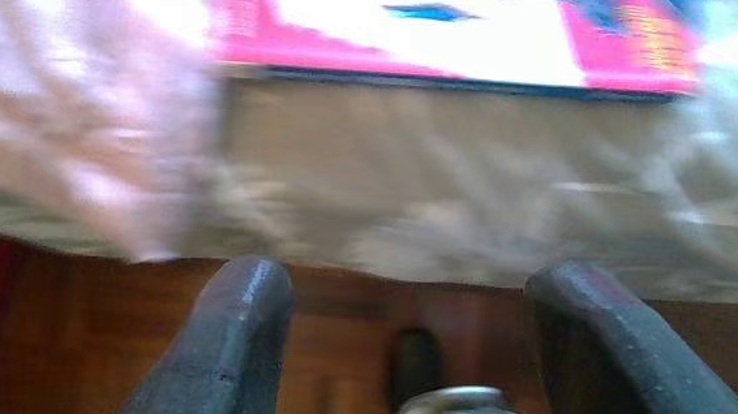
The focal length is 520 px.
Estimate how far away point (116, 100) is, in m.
0.240
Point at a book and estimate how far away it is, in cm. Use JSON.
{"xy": [591, 21], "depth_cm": 24.5}
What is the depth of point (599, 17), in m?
0.245
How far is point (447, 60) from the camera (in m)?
0.245
